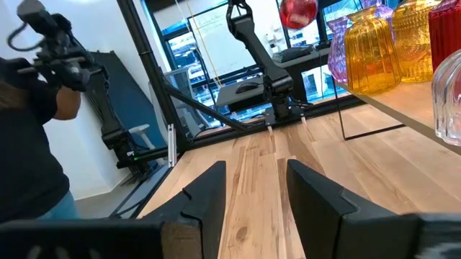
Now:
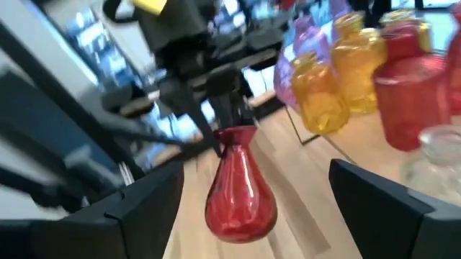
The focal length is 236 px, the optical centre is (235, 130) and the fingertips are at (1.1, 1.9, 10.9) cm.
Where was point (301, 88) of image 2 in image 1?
[352, 41]
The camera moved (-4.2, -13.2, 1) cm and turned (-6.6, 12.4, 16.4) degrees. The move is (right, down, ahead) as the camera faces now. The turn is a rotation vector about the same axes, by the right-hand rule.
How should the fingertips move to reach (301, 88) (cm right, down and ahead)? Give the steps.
In image 1: (352, 41)
Lens distortion: small
Corrected for the turn = (352, 41) rotated by (6.6, -12.4, -16.4) degrees = (267, -7)
Disparity in y = -7 - 88 = -95 px
Pixels from centre = -7 - 130 = -137 px
Depth = (focal length * move down - pixels from centre * move ahead) / disparity = (236 * (-13.2) - (-137) * 1) / (-95) = (-3115.2 - (-137)) / (-95) = -2978.2 / (-95) = 31.3 cm
Right of the camera ≈ 8.9 cm
Down from the camera ≈ -5.7 cm
Offset = (right, down, depth) - fingertips = (8.9, -5.7, 31.3) - (1.1, 1.9, 10.9) = (7.8, -7.6, 20.4) cm
Between the fingers? no
